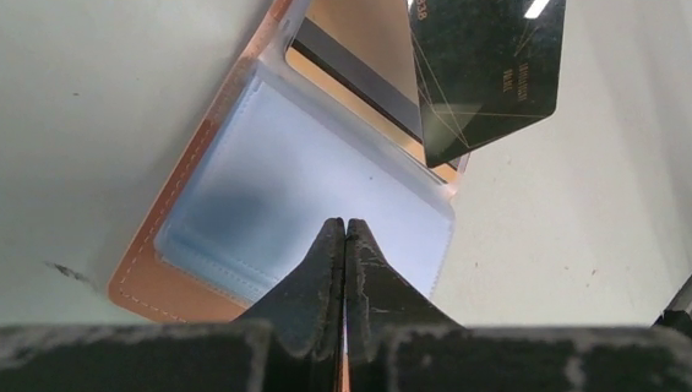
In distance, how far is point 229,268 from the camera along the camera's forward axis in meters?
0.152

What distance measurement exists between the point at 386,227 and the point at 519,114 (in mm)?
60

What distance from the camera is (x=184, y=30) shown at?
0.527 ft

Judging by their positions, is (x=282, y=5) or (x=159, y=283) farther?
(x=282, y=5)

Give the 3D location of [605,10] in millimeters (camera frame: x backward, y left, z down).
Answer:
(-310, -157, -112)

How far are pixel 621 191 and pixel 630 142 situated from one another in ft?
0.111

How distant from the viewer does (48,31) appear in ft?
0.457

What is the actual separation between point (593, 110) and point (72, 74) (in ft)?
0.858

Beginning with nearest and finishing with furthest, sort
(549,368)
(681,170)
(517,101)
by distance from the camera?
(549,368) < (517,101) < (681,170)

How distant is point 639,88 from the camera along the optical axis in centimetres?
32.5

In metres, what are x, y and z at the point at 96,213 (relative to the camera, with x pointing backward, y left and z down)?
(-0.144, 0.068, 0.005)

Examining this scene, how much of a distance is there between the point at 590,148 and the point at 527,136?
56mm

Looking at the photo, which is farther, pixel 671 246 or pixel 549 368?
pixel 671 246

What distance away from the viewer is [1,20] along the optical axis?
0.133 m

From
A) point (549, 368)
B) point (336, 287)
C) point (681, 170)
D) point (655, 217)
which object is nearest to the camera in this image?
point (549, 368)

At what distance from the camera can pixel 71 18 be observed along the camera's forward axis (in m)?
0.143

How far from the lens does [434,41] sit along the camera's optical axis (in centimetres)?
15.1

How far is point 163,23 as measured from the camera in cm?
15.7

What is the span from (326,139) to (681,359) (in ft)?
0.489

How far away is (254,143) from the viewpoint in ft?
0.532

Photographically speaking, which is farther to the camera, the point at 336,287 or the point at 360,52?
the point at 360,52

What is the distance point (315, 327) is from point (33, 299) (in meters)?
0.094

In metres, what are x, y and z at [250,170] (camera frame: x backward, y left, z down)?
(-0.160, 0.029, -0.008)
